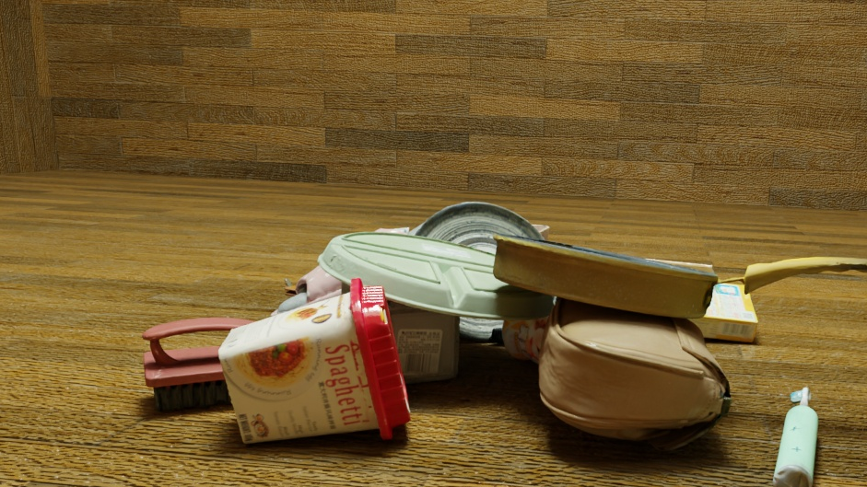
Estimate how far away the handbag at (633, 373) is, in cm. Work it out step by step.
Endpoints: (539, 361), (730, 393)
True size ~ 16.1 cm
Size in pixels = sqrt((730 - 539)**2 + (393 - 361)**2) = 194 px
Focal length ~ 850 px
Depth = focal length * true size / size in pixels = 850 * 16.1 / 194 = 70.5 cm
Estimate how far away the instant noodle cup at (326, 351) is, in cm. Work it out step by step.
Endpoints: (219, 361), (400, 361)
True size ~ 14.0 cm
Size in pixels = 400 - 219 = 181 px
Depth = focal length * true size / size in pixels = 850 * 14.0 / 181 = 65.7 cm
